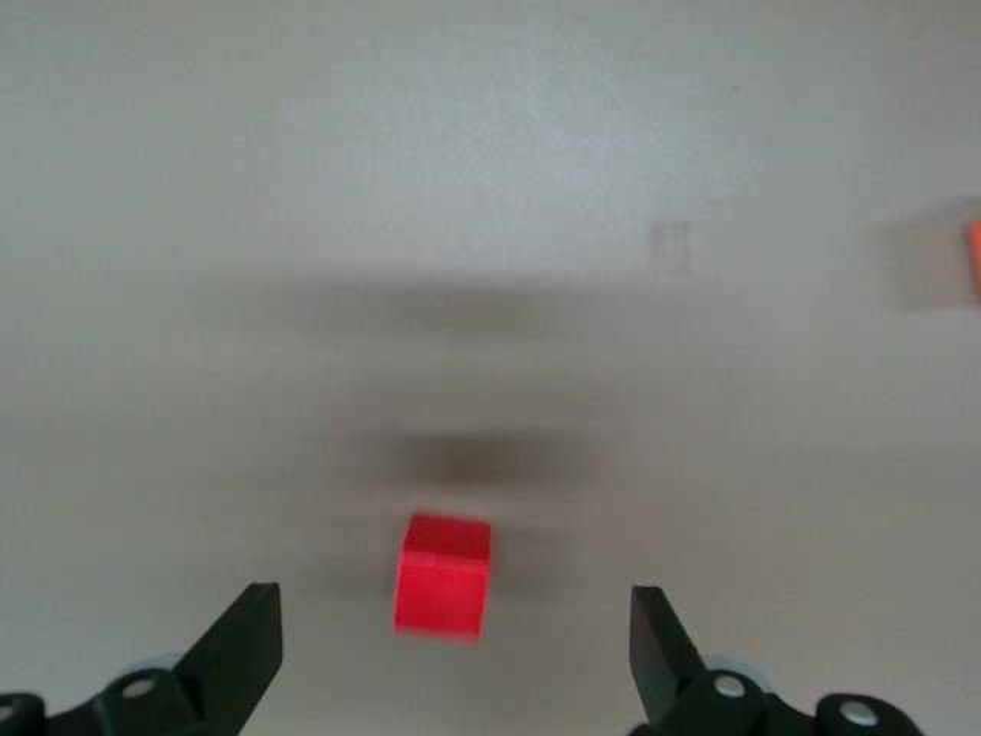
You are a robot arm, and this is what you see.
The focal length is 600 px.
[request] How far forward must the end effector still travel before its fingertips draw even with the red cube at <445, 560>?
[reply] 14.0 cm forward.
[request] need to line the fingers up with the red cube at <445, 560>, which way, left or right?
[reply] Easy: left.
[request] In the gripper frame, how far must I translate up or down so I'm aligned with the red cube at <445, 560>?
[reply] You'd move 4.6 cm down.
